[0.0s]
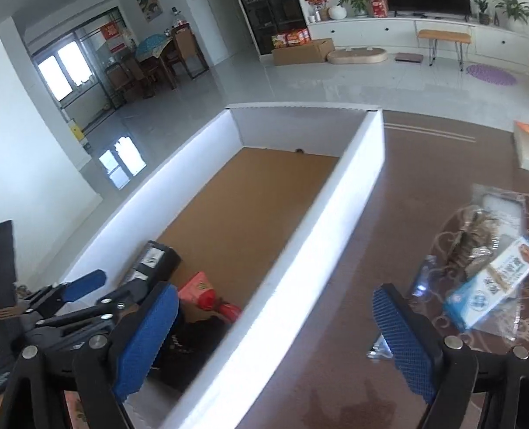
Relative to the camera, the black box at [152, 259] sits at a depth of 370mm.
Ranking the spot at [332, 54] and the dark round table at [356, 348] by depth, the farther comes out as the spot at [332, 54].
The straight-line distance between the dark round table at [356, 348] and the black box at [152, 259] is 297mm.
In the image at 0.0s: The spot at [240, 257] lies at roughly 362mm from the camera.
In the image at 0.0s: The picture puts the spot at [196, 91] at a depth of 3091mm.
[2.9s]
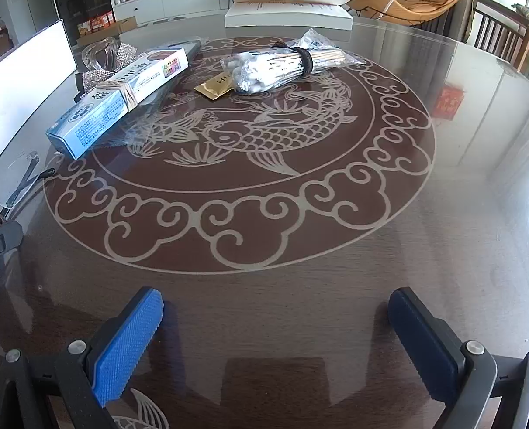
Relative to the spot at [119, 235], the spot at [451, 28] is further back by 1376mm.
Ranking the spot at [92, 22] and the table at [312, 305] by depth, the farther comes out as the spot at [92, 22].
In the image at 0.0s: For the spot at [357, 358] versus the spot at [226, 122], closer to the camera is the spot at [357, 358].
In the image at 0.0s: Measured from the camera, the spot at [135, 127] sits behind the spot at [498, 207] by 2722mm.
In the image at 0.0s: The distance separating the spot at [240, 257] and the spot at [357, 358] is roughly 202mm.
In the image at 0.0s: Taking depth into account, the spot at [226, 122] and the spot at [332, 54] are 2461mm apart.
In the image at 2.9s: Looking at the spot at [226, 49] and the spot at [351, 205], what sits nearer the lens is the spot at [351, 205].
